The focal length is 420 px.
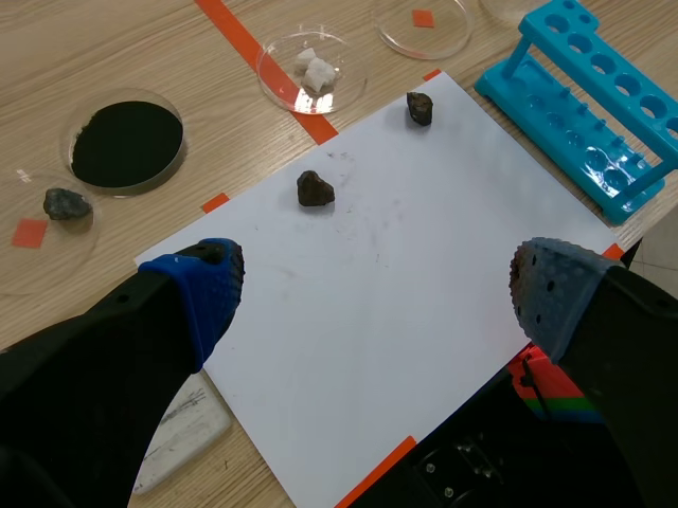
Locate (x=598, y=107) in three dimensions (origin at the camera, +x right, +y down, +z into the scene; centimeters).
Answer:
(22.9, -13.9, 37.1)

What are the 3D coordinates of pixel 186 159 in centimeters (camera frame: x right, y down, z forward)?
(-11.9, -7.8, 31.6)

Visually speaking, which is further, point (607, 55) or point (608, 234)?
point (608, 234)

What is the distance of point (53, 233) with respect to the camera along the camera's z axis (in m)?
0.29

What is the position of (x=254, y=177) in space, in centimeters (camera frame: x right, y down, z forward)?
(-6.7, -6.4, 31.5)

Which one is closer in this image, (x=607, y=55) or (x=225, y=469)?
(x=225, y=469)

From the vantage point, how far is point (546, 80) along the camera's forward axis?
354 millimetres

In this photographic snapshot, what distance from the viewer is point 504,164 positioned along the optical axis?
1.112ft

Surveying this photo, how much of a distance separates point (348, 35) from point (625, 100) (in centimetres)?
23.0

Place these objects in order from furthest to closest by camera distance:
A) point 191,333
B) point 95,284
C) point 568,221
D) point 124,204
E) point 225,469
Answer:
1. point 568,221
2. point 124,204
3. point 95,284
4. point 225,469
5. point 191,333

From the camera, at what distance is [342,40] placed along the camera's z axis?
37.0cm

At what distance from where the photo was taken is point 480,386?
27.4 cm

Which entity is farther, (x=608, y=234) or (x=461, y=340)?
(x=608, y=234)

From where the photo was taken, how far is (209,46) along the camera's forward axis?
356mm

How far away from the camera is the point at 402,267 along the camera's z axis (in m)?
0.30

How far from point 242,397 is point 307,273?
9.1cm

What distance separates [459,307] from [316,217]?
12.1 centimetres

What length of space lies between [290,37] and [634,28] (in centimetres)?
34.3

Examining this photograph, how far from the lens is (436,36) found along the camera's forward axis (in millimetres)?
381

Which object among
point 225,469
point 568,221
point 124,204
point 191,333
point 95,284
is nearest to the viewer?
point 191,333

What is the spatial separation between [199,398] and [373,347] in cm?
11.2

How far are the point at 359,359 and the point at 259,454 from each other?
3.31 inches

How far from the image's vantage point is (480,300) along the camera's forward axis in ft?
0.97
